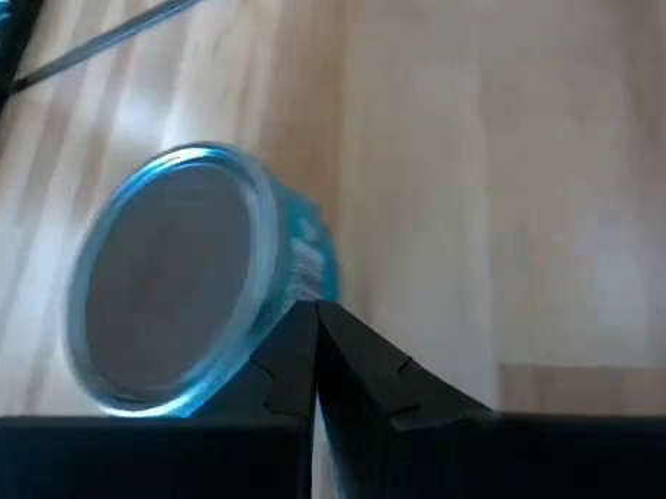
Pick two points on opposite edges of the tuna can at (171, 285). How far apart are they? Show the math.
Actual span ~ 8.2 cm
Edges: (72, 365), (291, 190)
Apparent span = sqrt((291 - 72)**2 + (365 - 190)**2) = 280 px
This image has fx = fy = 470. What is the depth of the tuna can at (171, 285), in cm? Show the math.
Depth = focal length * actual span / apparent span = 470 * 8.2 / 280 = 13.8 cm
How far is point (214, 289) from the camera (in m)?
0.12
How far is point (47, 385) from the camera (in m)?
0.20
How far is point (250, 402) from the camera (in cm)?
6.1
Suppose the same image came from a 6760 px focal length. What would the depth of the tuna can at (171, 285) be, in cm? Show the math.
Depth = focal length * actual span / apparent span = 6760 * 8.2 / 280 = 198.0 cm
